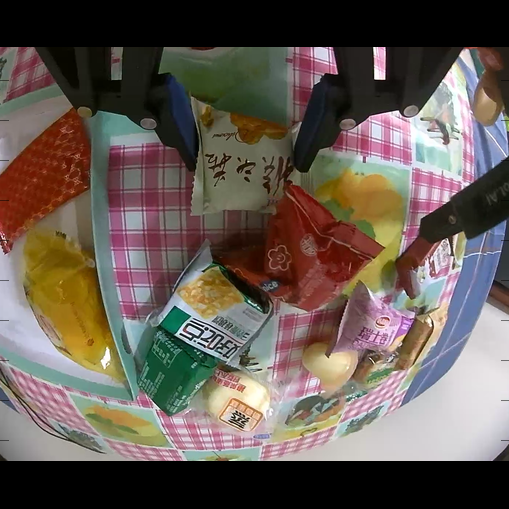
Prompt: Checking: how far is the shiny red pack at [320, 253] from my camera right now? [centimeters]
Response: Around 10.4 cm.

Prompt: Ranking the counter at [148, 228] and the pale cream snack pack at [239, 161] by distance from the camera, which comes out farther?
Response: The counter.

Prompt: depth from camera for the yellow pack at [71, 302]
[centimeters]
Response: Around 8.8 cm.

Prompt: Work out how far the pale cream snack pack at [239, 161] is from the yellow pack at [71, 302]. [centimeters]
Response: Around 11.7 cm.

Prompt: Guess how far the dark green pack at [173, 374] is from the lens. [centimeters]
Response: Around 13.1 cm.

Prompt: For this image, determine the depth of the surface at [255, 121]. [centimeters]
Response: Around 10.1 cm.

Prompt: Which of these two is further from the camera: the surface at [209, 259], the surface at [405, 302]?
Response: The surface at [405, 302].

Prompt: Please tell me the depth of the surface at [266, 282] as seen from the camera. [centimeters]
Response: Around 11.9 cm.

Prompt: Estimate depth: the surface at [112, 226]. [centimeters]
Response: Around 12.5 cm.

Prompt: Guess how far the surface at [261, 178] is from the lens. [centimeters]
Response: Around 11.3 cm.

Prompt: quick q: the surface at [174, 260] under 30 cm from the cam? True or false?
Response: True.

